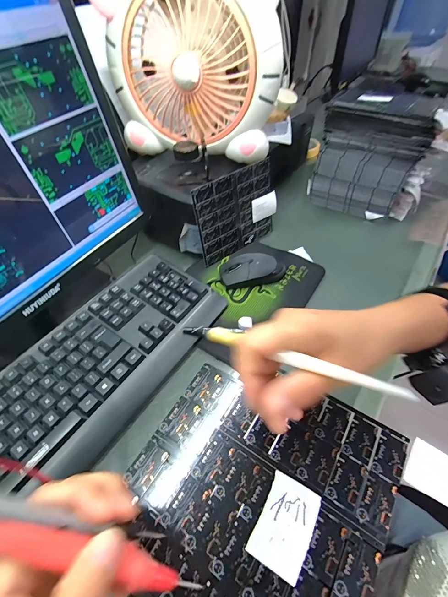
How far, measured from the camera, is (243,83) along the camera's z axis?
0.427m

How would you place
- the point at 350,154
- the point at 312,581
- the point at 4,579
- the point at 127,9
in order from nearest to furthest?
the point at 4,579 < the point at 312,581 < the point at 127,9 < the point at 350,154

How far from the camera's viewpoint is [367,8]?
934mm

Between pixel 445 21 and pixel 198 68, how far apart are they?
182.6 centimetres

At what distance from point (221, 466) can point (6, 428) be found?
0.813 ft

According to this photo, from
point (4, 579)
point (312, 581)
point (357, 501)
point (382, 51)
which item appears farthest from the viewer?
point (382, 51)

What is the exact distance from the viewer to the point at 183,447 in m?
0.254

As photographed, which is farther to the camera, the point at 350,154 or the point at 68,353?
the point at 350,154

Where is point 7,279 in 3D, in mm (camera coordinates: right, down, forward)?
(-258, -23, 345)

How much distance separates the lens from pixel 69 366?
361mm

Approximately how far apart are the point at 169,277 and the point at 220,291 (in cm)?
8.7

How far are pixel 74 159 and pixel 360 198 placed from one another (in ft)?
1.728

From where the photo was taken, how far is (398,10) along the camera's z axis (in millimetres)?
1424

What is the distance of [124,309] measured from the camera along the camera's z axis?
416mm

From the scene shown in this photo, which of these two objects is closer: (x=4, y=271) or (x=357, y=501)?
(x=357, y=501)

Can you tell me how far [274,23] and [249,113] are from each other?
4.08 inches

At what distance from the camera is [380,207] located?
1.933ft

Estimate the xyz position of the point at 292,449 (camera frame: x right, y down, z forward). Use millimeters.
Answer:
(58, 128, 247)

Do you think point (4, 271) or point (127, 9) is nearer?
point (4, 271)

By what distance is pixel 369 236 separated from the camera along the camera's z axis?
64.3cm

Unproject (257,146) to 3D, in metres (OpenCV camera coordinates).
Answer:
(0.055, -0.246, 0.470)

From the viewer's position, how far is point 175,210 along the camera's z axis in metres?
0.487

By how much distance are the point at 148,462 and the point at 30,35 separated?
431mm
